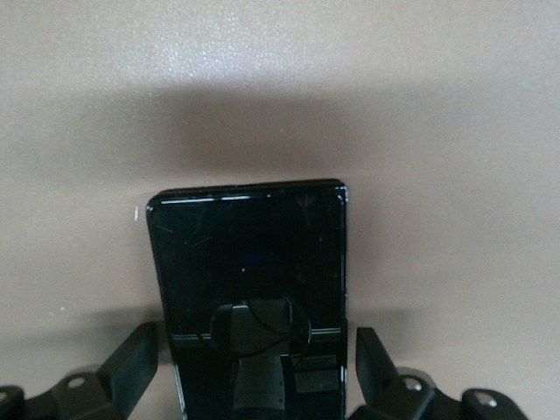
Estimate the extra distance from the camera to the spot at (488, 261) compared with the spot at (121, 59).
=> Looks like 3.2 centimeters.
From this vantage point, how far off is the phone at (250, 262)?
=> It's about 12.3 centimeters away.
I'd like to know the distance between the phone at (250, 262) and the spot at (220, 157).
=> That's roughly 3.9 centimeters.
What's the depth to the spot at (222, 306)?
=> It's roughly 12.8 centimeters from the lens.
What's the depth to the spot at (500, 278)?
=> Somewhere near 14.3 centimeters.
Tell me the distance from the camera to the spot at (155, 328).
=> About 14.0 centimeters.
In this picture, how far from the camera is the spot at (220, 157)?
=> It's about 12.0 centimeters away.
